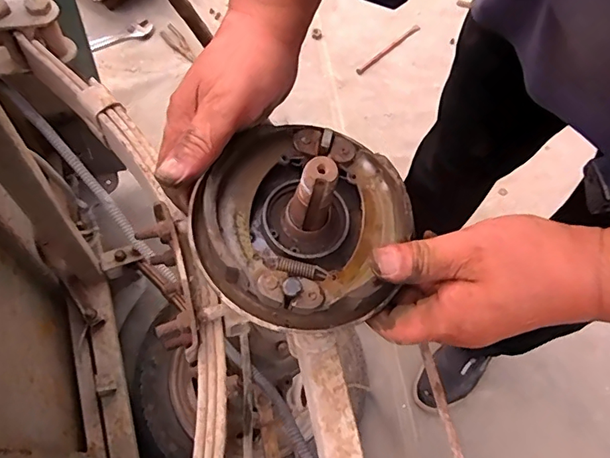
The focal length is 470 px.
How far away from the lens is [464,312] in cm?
25.5

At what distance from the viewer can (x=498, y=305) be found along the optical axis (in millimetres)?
249

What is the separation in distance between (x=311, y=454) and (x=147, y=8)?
147.6cm

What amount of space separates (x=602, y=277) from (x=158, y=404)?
2.618ft

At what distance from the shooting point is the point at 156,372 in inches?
34.68

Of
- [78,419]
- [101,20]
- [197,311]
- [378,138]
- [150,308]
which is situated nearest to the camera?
[197,311]

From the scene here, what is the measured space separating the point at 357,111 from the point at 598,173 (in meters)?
1.032

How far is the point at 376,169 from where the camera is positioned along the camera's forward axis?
1.022ft

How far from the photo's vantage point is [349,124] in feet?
4.172

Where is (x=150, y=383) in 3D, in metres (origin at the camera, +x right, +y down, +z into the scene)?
(-0.286, 0.285, 0.873)

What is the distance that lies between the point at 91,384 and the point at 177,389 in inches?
5.95

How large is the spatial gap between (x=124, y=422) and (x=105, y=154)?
1.942 feet

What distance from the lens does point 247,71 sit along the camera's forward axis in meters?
0.262

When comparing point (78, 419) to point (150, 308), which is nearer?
point (78, 419)

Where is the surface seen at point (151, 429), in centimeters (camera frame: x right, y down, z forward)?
(-27.0, 35.3, 83.2)

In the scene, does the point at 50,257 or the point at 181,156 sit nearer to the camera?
the point at 181,156

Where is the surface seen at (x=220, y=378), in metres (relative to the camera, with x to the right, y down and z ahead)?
(-0.055, 0.097, 0.307)

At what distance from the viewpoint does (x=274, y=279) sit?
27.0cm

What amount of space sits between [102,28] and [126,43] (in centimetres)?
7.6

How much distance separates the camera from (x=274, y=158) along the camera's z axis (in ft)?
1.015

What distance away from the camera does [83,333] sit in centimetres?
81.5

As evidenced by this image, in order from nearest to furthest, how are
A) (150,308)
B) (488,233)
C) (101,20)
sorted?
(488,233) < (150,308) < (101,20)

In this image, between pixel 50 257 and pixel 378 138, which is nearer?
pixel 50 257
